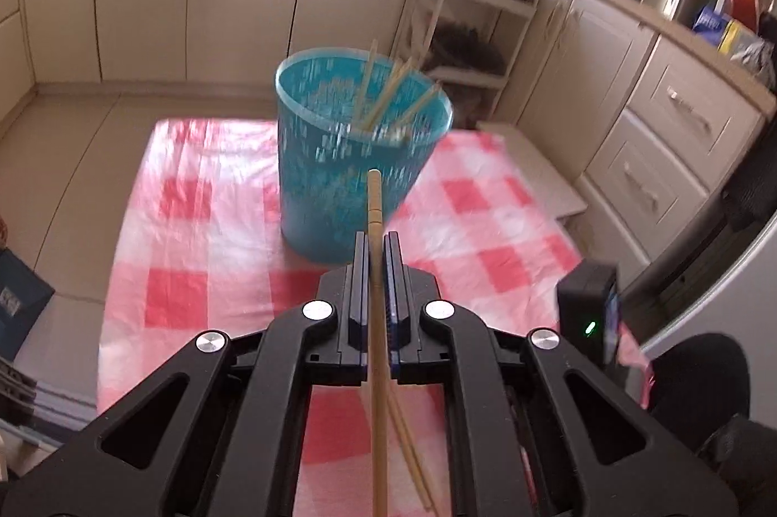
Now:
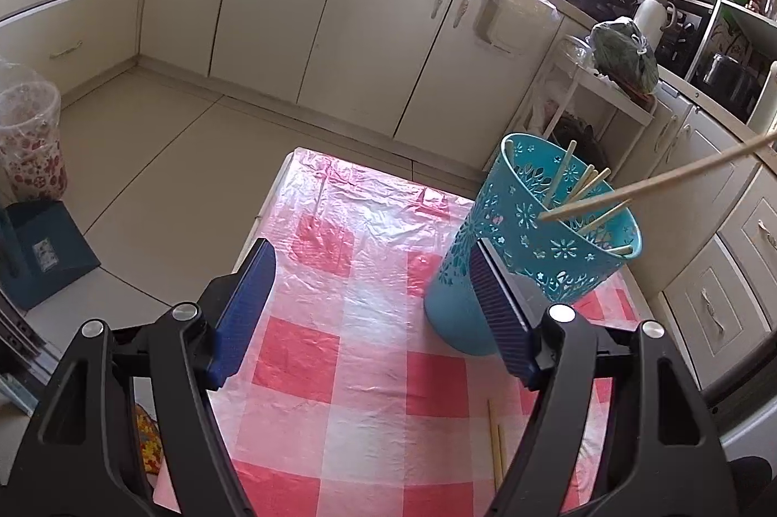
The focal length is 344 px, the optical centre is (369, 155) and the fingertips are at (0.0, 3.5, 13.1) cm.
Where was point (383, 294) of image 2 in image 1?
[243, 227]
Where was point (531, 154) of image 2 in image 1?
[331, 70]
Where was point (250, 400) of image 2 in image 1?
[146, 341]
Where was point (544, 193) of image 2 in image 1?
[353, 102]
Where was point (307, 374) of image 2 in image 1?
[185, 310]
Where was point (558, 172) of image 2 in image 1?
[363, 79]
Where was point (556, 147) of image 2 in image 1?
[362, 57]
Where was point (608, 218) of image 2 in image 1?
[416, 109]
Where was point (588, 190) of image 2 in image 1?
[395, 88]
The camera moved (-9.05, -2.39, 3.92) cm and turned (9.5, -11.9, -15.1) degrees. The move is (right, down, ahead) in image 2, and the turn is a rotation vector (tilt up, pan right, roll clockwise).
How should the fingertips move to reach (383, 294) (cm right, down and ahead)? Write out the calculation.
Same point in image 1: (243, 227)
Lens distortion: too large to triangulate
Depth ≈ 27.8 cm
Right of the camera ≈ 1.2 cm
Down from the camera ≈ 12.0 cm
From the fingertips = (right, down, depth) - fingertips = (1.2, 12.0, 27.8) - (0.0, 3.5, 13.1) = (1.2, 8.5, 14.7) cm
Between the fingers? no
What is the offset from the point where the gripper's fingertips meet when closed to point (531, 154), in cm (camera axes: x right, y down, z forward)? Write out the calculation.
Same point in image 1: (331, 70)
Lens distortion: too large to triangulate
Depth ≈ 26.5 cm
Right of the camera ≈ 13.5 cm
Down from the camera ≈ 0.0 cm
From the fingertips = (right, down, depth) - fingertips = (13.5, 0.0, 26.5) - (0.0, 3.5, 13.1) = (13.5, -3.5, 13.4) cm
Between the fingers? no
